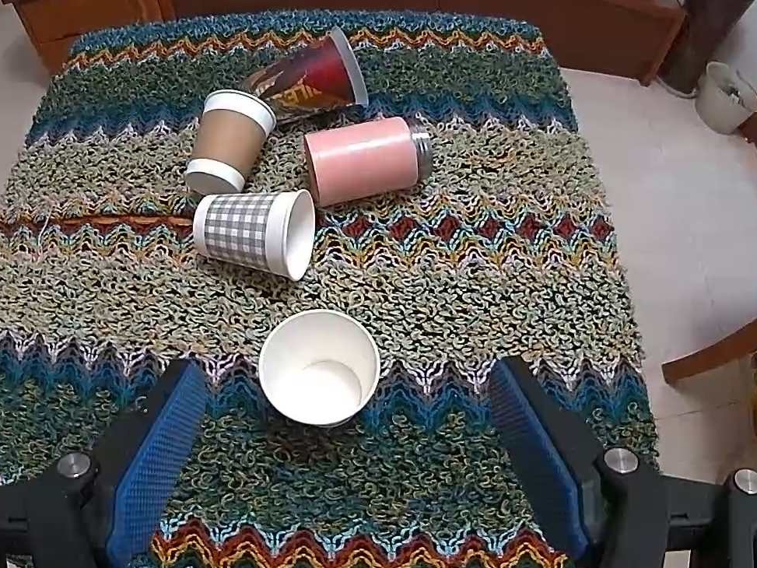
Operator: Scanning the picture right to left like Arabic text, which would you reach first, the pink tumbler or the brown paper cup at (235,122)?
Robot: the pink tumbler
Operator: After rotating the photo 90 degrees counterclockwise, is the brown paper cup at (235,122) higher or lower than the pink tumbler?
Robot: lower
